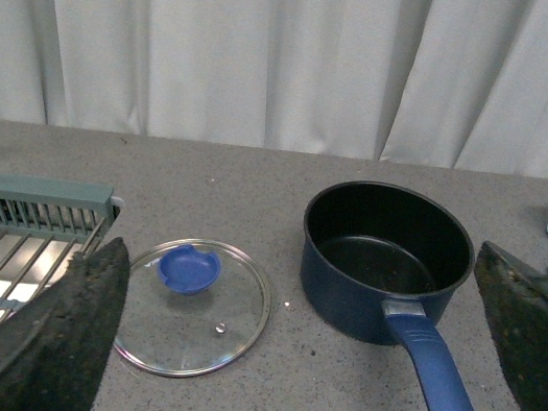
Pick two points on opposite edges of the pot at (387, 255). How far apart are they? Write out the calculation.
Real size ≈ 13.1 cm
Opposite edges: (310, 302), (448, 300)
Size in pixels = √((448 - 310)² + (302 - 300)²) = 138 px
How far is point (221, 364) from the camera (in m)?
0.374
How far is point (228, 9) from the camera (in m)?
0.594
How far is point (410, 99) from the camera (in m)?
0.626
